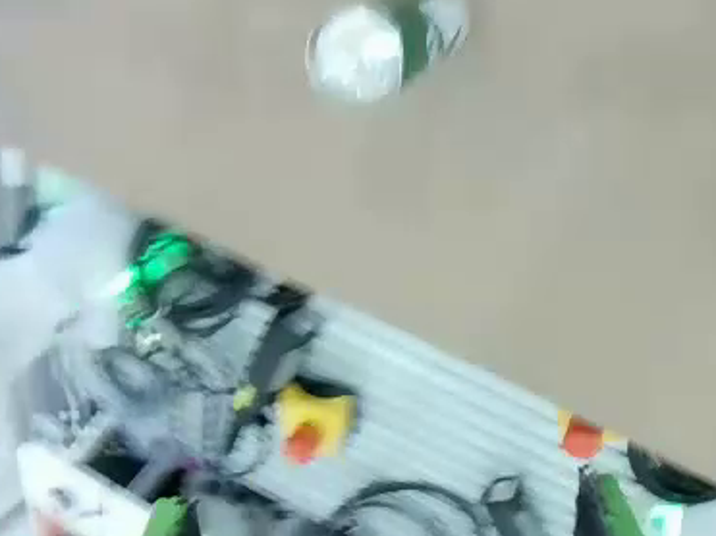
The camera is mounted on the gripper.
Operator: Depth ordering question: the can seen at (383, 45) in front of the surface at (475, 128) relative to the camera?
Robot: Yes.
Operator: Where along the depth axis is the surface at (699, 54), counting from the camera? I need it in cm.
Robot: ~37.7 centimeters.
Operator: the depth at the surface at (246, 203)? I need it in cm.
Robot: ~57.1 centimeters.
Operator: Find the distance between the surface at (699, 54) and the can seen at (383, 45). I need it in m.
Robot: ~0.204 meters.
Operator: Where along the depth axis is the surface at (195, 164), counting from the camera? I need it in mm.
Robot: ~571 millimeters.
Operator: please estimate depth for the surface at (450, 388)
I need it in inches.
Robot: ~30.4 inches.
